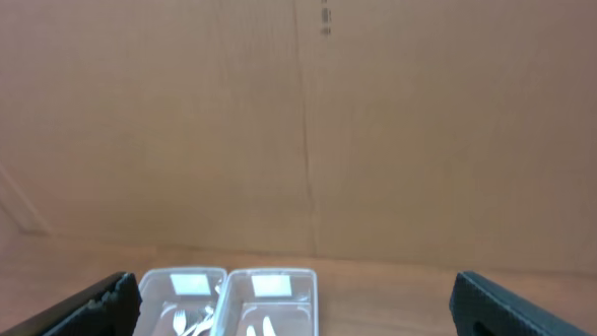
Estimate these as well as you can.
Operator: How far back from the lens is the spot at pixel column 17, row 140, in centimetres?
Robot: 78.4 centimetres
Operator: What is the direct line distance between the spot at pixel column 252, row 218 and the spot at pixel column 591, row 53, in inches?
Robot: 27.2 inches
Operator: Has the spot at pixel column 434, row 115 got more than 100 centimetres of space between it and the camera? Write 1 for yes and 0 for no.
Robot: 0
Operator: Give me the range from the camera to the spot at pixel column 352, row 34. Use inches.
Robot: 20.5 inches
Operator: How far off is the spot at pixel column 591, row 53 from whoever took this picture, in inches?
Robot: 19.0 inches
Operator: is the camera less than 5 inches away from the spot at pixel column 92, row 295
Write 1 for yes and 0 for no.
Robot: 1
